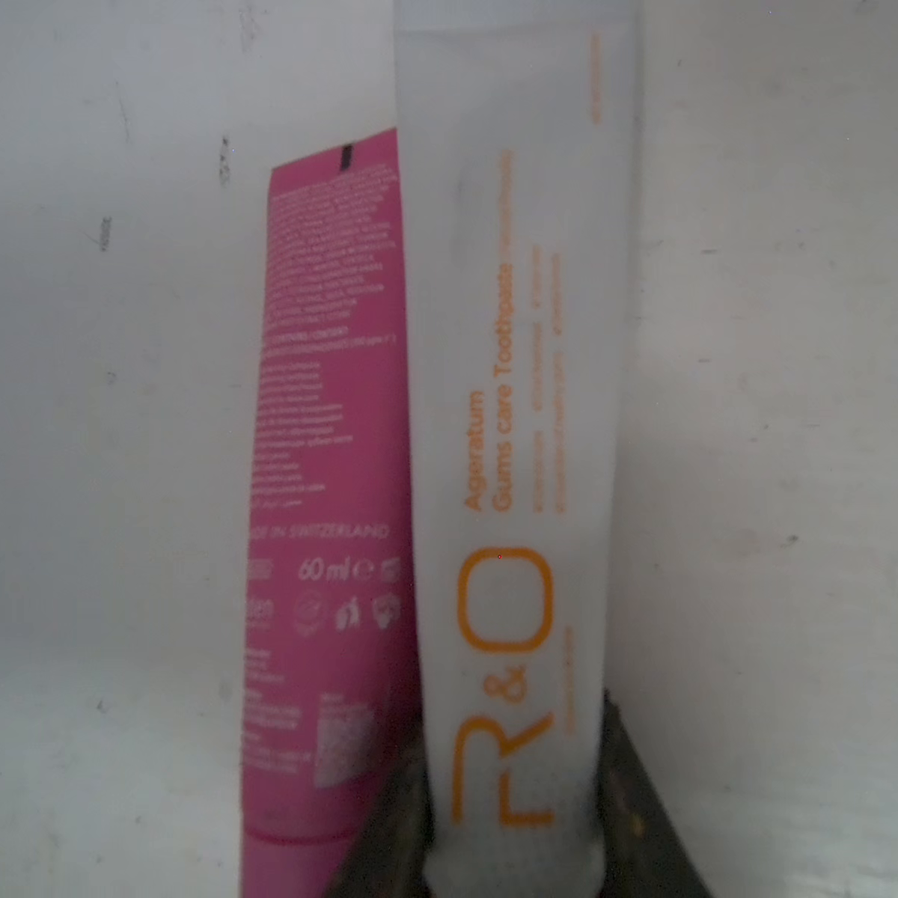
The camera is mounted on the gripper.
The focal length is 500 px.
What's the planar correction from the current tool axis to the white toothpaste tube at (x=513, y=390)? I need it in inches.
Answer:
0.1 in to the right and 2.2 in up
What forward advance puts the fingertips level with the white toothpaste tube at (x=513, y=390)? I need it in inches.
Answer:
Approx. 0.8 in
